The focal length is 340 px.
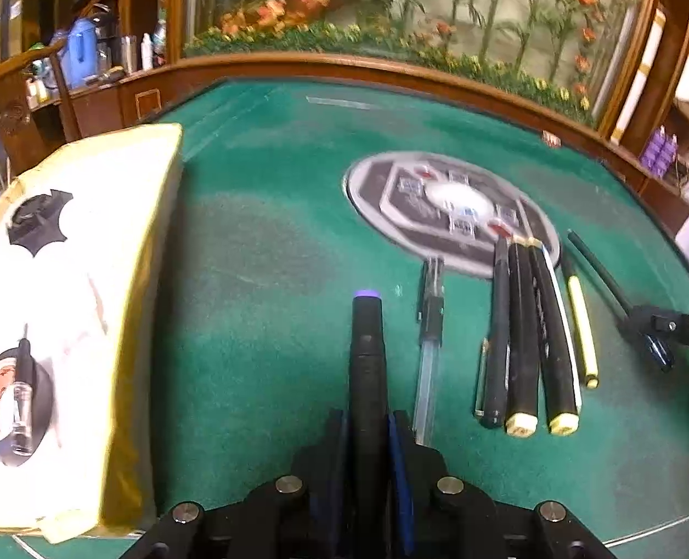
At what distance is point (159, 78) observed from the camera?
1.061 meters

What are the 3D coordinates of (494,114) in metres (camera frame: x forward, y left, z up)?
(0.561, -0.284, 0.339)

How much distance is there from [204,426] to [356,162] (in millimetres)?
259

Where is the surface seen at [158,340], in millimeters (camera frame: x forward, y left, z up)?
(147, 93, -27)

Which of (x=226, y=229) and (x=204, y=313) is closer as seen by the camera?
(x=204, y=313)

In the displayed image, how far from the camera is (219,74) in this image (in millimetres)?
1089

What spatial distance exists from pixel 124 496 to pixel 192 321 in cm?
9.8

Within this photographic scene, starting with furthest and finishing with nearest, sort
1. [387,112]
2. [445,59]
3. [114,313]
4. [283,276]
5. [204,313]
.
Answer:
[445,59], [387,112], [283,276], [204,313], [114,313]

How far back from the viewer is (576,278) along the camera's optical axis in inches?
8.32

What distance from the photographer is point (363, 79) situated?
42.58 inches

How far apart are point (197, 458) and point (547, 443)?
15.7 cm

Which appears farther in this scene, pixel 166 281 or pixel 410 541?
pixel 166 281

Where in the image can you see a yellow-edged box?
(63, 305)

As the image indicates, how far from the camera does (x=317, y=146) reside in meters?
0.326

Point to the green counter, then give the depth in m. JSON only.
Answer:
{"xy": [271, 239], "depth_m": 0.208}

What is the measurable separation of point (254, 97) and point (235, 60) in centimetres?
84.2

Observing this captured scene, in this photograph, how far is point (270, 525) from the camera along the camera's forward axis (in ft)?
0.186

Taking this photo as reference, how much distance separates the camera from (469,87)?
3.376ft

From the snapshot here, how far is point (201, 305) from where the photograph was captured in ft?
0.544
